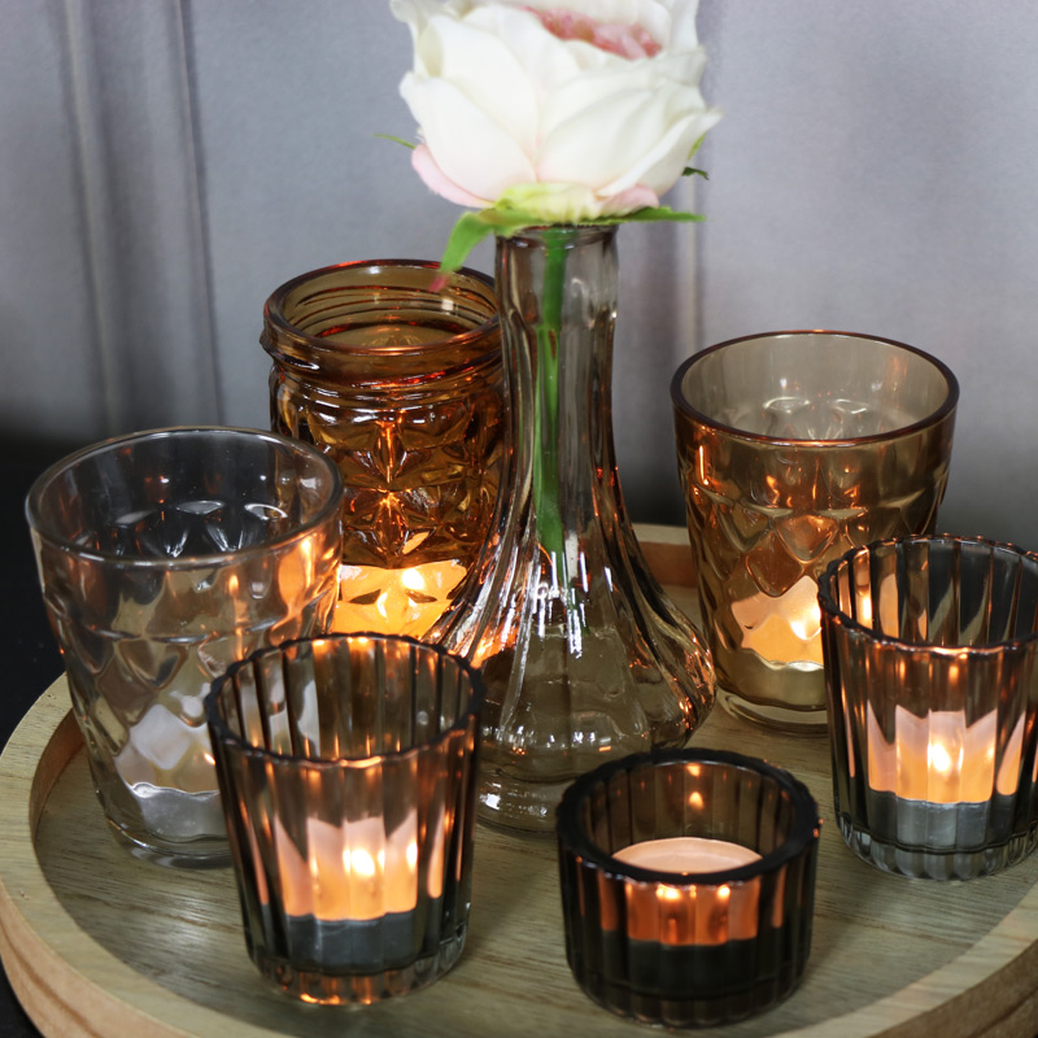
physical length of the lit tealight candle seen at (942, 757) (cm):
3.8
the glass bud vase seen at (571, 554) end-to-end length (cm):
15.9
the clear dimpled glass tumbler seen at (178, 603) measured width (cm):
7.6
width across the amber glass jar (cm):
6.5
